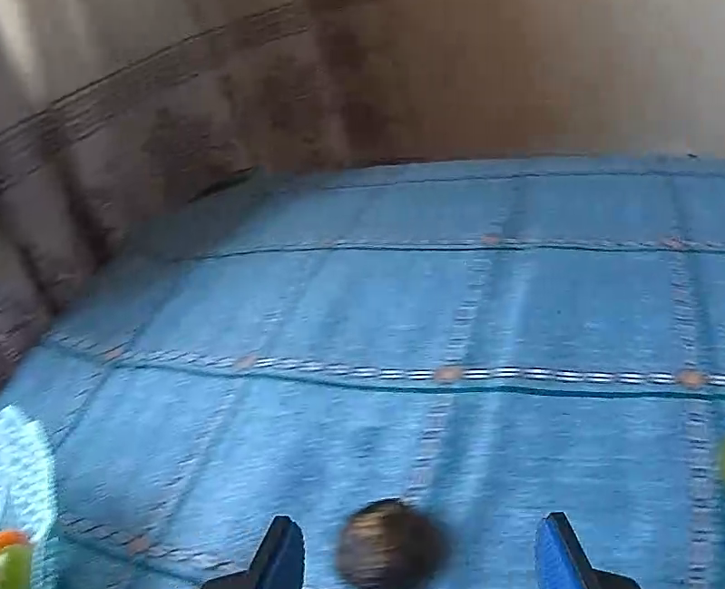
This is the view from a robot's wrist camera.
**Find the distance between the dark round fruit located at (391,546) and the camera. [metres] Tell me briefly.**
About 0.192 m from the camera.

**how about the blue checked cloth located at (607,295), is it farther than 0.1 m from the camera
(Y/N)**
Y

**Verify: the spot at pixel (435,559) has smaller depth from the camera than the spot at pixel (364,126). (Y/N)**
Y

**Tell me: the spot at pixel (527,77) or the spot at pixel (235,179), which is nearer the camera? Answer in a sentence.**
The closer one is the spot at pixel (235,179).

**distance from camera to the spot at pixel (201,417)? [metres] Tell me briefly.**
Roughly 0.306 m from the viewpoint.

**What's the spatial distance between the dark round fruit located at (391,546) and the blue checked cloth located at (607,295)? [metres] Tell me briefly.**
About 0.196 m, straight-line.

